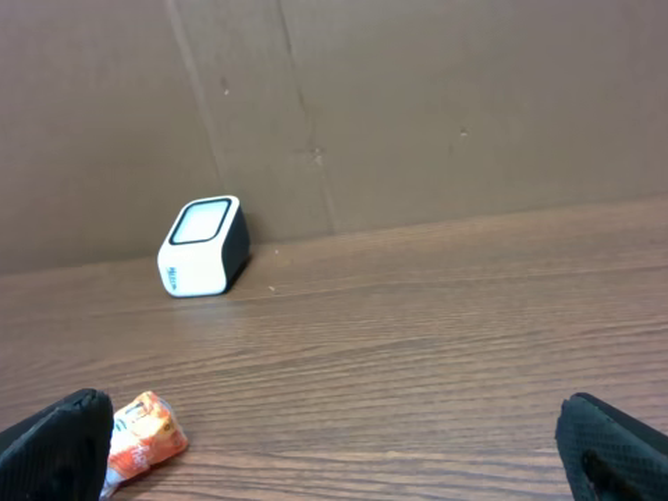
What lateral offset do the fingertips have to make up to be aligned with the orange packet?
5.4 inches to the left
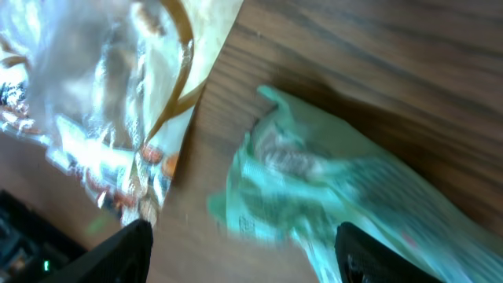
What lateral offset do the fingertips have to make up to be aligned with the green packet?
1.0 inches to the right
